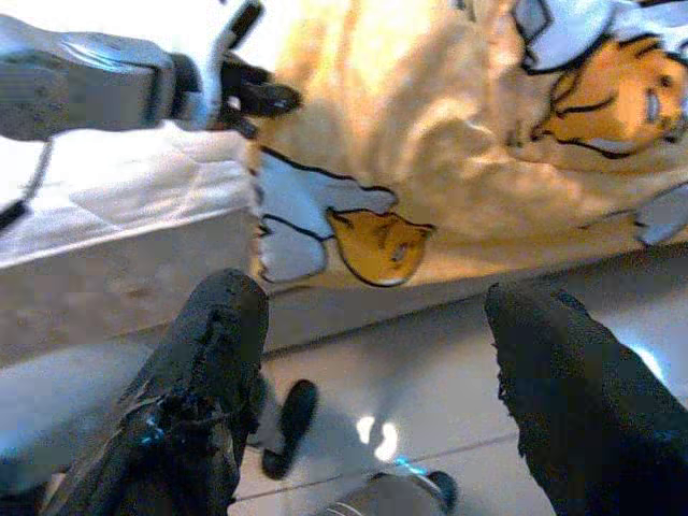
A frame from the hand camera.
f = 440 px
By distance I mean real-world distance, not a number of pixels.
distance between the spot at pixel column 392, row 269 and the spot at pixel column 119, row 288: 14 inches
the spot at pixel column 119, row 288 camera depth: 22 inches
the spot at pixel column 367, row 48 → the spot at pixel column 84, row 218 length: 13 inches
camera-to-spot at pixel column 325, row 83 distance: 15 inches
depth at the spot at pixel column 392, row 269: 22 inches
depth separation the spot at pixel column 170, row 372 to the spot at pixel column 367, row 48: 12 inches
